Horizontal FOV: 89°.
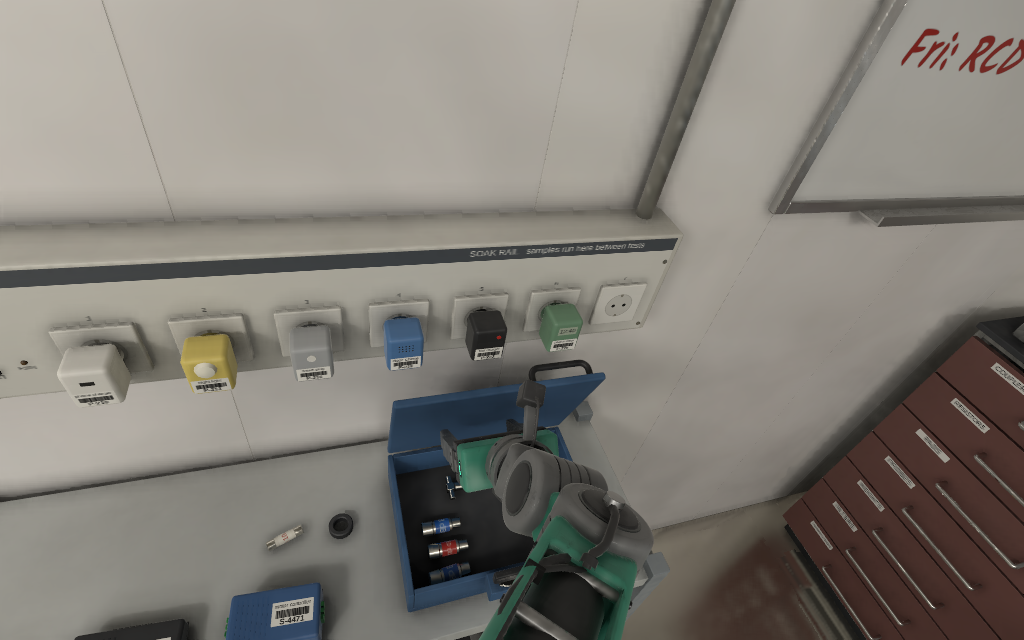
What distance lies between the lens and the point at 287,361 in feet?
2.150

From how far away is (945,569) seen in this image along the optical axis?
129.2cm

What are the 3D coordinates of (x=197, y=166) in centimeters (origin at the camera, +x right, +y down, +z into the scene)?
(-32.2, -15.7, 53.1)

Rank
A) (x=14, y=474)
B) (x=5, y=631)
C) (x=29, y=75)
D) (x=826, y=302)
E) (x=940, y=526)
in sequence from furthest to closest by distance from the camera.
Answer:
(x=940, y=526) > (x=826, y=302) > (x=14, y=474) > (x=5, y=631) > (x=29, y=75)

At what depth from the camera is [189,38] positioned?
17.95 inches

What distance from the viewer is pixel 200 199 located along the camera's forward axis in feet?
1.820

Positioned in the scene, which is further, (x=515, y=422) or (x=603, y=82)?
(x=515, y=422)

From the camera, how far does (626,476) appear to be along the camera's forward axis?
1.382 metres

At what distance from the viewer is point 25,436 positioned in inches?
27.76

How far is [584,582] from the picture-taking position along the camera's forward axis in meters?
0.318

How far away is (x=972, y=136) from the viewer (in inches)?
32.69

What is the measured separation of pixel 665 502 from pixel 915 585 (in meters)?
0.634

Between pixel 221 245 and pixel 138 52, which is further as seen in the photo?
pixel 221 245

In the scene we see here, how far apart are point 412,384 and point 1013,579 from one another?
1.400 m

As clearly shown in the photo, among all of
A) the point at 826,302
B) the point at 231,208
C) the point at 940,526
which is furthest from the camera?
the point at 940,526

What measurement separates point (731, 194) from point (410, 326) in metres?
0.516

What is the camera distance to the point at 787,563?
1736 mm

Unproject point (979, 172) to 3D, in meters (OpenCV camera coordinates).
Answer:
(0.811, -0.256, 0.901)

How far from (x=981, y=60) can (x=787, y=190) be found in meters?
0.298

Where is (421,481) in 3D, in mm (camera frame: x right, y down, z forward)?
(-151, 270, 868)

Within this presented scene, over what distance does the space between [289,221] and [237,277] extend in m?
0.086

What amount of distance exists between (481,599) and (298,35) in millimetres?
744

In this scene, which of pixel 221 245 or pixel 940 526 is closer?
pixel 221 245
